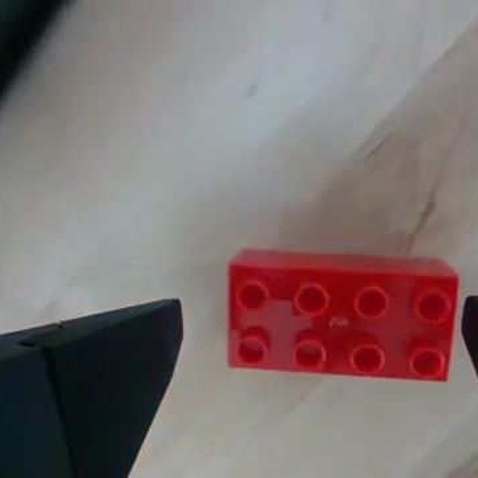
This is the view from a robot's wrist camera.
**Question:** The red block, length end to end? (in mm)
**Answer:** 58

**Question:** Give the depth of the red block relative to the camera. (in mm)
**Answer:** 112

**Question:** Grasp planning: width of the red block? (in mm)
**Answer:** 32

